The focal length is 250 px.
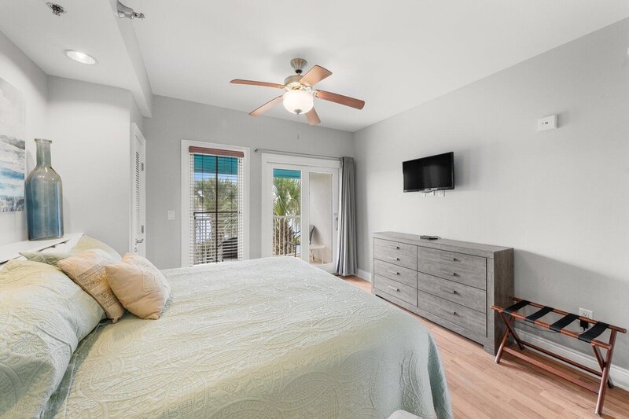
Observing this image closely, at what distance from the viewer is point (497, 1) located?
168cm

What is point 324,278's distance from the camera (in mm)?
1963

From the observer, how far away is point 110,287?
1.24 metres

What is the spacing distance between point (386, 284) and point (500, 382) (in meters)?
1.54

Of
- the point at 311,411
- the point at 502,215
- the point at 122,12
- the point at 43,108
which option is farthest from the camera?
the point at 502,215

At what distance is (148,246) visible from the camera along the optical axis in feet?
10.3

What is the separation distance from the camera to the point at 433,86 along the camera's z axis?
9.50 ft

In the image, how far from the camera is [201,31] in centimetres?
199

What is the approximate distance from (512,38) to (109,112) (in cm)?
345

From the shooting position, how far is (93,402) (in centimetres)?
76

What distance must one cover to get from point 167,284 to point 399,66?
8.85ft

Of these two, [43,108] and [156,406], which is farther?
[43,108]

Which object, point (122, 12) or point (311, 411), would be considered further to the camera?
point (122, 12)

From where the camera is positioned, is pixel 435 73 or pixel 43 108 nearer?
pixel 43 108

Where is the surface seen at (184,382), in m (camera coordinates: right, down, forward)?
(-0.44, 0.58, 0.85)

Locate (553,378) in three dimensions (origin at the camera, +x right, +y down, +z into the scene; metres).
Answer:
(1.84, 1.30, 1.96)

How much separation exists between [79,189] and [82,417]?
2108 millimetres

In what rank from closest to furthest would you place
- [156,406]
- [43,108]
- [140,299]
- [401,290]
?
[156,406]
[140,299]
[43,108]
[401,290]

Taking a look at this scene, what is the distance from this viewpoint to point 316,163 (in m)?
4.28

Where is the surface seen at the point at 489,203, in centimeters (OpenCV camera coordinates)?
(183, -6, 266)

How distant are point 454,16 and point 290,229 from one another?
3.22m

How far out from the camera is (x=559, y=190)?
7.13ft

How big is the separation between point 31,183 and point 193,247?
1.82 metres
